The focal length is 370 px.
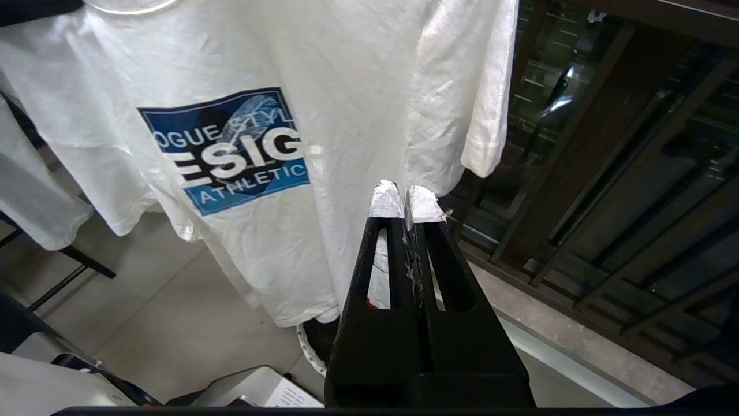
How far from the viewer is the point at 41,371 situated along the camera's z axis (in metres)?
0.345

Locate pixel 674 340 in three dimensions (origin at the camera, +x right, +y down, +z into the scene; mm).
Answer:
(745, 325, 900)

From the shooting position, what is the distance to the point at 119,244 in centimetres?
138.2

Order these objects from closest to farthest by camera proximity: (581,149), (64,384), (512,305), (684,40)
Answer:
(64,384), (684,40), (581,149), (512,305)

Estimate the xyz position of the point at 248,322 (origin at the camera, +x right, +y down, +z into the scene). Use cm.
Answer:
(-40.8, 38.6, 125.2)

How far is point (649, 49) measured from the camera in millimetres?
537

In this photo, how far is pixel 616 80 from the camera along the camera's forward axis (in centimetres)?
59.1

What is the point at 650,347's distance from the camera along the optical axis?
0.925m

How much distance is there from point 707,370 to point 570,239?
45.4 centimetres

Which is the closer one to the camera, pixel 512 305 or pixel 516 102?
pixel 516 102

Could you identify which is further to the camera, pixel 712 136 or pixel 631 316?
pixel 631 316

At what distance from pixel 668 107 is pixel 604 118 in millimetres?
89

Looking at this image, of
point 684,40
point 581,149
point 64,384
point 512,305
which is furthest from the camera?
point 512,305

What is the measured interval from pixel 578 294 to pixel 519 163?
420mm

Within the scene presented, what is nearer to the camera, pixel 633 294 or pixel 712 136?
pixel 712 136

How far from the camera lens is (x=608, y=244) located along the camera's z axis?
83.9 centimetres

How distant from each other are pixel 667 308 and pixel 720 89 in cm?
54.4

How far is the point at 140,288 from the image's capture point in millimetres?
1285

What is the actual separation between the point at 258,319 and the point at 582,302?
0.988m

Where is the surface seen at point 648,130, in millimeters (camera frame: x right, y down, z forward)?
(474, -131, 626)

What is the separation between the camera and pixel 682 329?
86.7 centimetres

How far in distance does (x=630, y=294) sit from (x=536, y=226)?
27.5 cm

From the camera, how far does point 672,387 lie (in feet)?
2.985
